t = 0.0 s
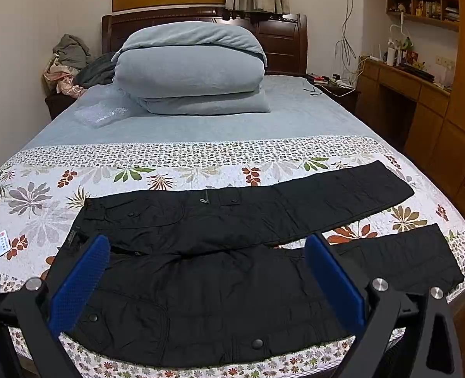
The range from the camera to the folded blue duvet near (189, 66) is 933 millimetres.
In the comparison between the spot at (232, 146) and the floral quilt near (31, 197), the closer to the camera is the floral quilt near (31, 197).
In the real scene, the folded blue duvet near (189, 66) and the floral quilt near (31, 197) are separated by 821 millimetres, point to point.
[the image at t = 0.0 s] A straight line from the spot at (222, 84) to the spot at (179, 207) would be 701 millimetres long.
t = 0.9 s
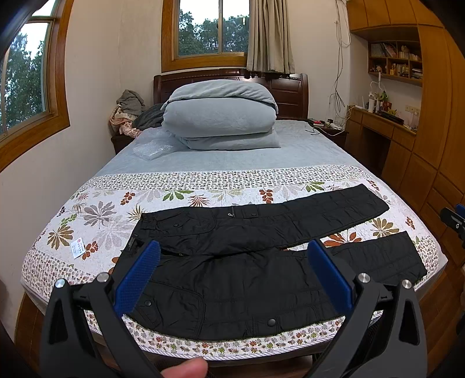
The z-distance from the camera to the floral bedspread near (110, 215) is 565 millimetres.
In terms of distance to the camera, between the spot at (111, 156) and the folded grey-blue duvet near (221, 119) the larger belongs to the spot at (111, 156).
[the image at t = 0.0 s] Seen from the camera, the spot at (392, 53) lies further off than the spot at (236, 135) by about 576 millimetres.
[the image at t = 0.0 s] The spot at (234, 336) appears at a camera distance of 316 millimetres.
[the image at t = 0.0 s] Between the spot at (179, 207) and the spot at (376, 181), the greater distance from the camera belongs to the spot at (376, 181).
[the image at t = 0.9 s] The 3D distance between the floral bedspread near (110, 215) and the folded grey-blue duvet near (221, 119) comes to 782 millimetres.
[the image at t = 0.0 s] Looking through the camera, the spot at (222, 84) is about 998 millimetres away.
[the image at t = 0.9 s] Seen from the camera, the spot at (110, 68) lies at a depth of 1342 millimetres.
